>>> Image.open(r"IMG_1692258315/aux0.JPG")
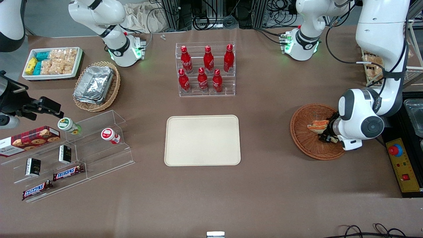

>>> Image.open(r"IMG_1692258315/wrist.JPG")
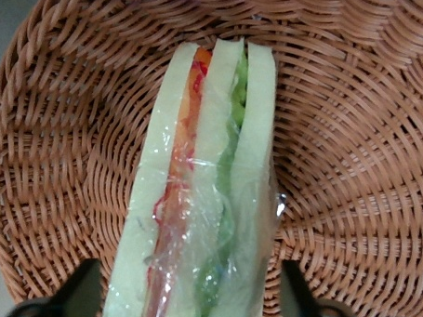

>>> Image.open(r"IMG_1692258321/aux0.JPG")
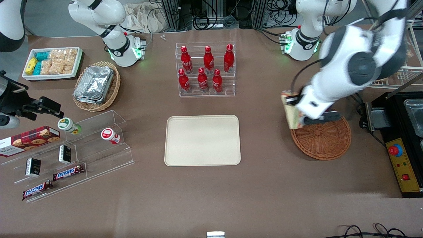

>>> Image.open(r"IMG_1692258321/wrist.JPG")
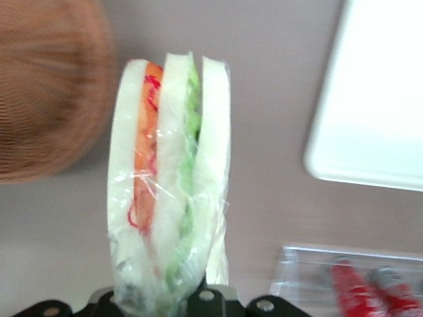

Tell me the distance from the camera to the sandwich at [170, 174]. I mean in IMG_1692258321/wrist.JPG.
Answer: 119 mm.
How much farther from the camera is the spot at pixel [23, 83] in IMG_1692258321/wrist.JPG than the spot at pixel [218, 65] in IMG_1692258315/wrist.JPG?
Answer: 272 mm.
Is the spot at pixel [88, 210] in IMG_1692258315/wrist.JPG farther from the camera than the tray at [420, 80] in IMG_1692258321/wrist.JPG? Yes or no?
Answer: No.
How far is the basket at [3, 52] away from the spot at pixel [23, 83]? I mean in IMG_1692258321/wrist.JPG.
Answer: 38 mm.
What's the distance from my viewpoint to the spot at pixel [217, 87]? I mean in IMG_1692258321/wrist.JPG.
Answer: 136 mm.
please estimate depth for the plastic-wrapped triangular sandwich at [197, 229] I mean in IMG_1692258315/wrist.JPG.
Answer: 118 mm.
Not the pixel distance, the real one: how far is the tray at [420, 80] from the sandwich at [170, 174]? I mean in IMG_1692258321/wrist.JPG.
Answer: 433 mm.
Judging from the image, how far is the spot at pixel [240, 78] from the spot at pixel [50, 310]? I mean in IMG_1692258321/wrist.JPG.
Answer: 366 mm.
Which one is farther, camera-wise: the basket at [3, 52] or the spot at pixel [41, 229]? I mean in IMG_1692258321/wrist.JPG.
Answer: The spot at pixel [41, 229].
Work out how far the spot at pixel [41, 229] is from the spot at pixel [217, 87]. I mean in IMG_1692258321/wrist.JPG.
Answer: 472 mm.
